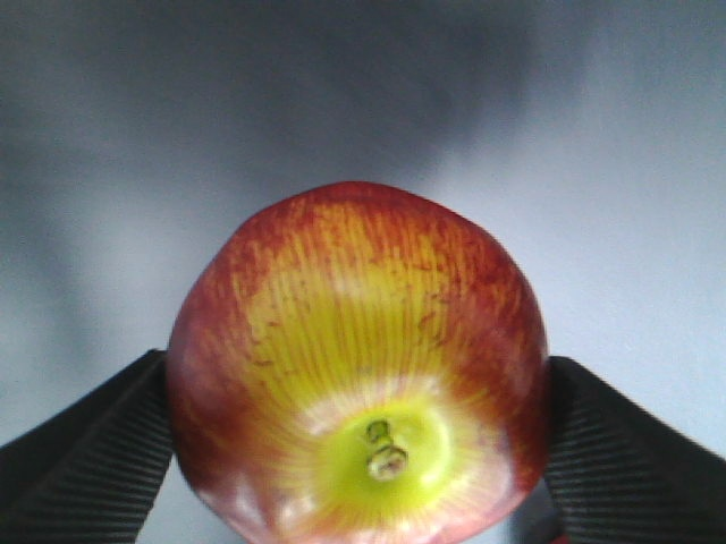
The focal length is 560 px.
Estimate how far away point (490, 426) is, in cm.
10.0
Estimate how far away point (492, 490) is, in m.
0.104
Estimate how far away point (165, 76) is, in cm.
22.8
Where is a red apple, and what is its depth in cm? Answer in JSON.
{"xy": [359, 385], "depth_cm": 9.2}
